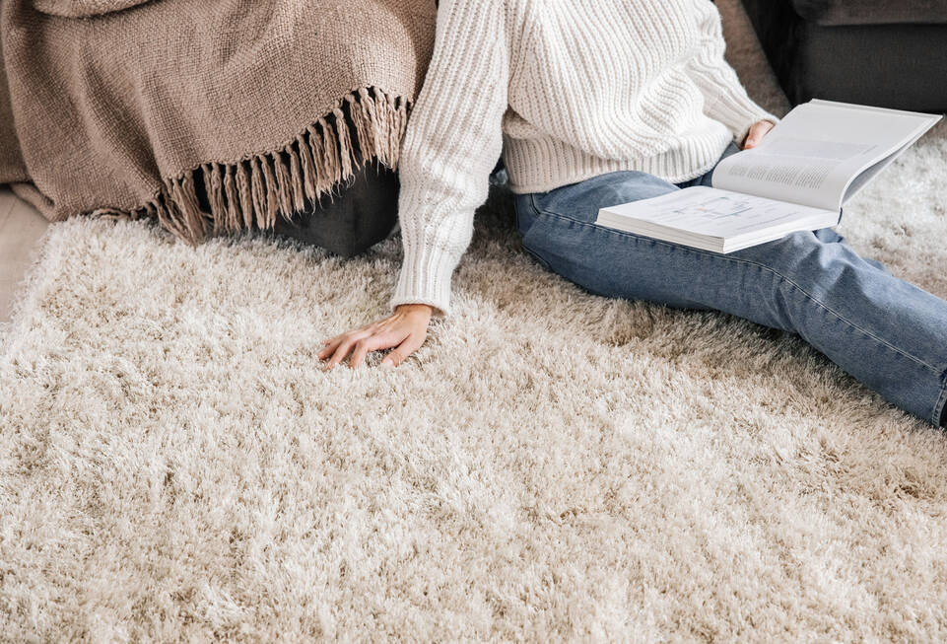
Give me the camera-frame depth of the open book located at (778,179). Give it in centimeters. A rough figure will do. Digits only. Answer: 132
